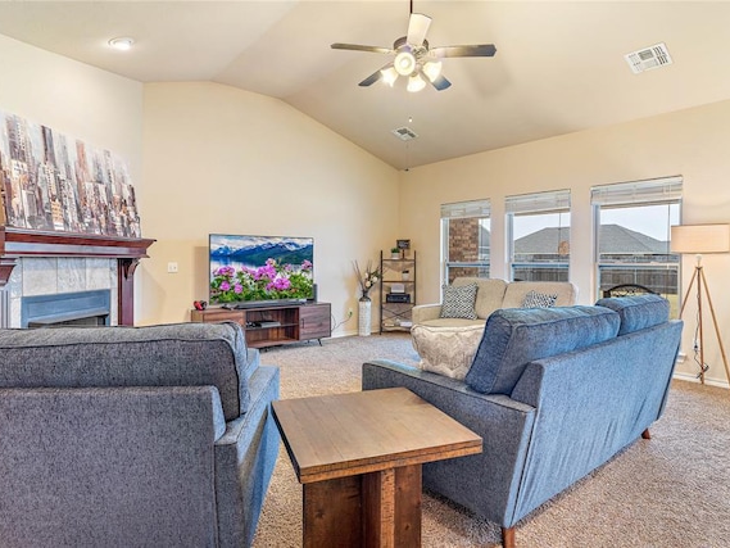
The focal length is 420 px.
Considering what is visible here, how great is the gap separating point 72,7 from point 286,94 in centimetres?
282

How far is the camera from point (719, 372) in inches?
157

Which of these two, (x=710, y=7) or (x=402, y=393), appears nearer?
(x=402, y=393)

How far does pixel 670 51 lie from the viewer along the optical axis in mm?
3508

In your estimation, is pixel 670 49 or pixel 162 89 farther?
pixel 162 89

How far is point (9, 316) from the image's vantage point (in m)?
3.02

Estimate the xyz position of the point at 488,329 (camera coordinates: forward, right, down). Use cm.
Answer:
(174, 51, 23)

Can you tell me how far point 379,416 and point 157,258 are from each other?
13.5 ft

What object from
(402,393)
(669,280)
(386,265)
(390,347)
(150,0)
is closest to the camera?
(402,393)

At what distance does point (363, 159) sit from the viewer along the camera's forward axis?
21.9 feet

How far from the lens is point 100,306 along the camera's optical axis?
13.1 ft

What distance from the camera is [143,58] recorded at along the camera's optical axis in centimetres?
394

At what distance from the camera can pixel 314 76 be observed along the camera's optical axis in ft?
16.1

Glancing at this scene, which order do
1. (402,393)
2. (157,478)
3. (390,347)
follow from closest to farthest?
(157,478)
(402,393)
(390,347)

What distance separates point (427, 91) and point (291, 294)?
2952 millimetres

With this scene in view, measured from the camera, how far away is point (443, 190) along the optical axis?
6.39 meters

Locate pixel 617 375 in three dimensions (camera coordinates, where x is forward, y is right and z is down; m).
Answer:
(2.06, 1.23, 0.49)

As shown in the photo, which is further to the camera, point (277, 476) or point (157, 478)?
point (277, 476)

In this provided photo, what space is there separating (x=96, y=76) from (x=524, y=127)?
4524 mm

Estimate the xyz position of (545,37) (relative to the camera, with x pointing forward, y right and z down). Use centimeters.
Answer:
(365, 155, -203)

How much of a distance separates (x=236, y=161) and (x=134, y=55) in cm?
170

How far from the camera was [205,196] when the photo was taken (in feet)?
16.9

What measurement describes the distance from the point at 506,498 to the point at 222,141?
4.99 m
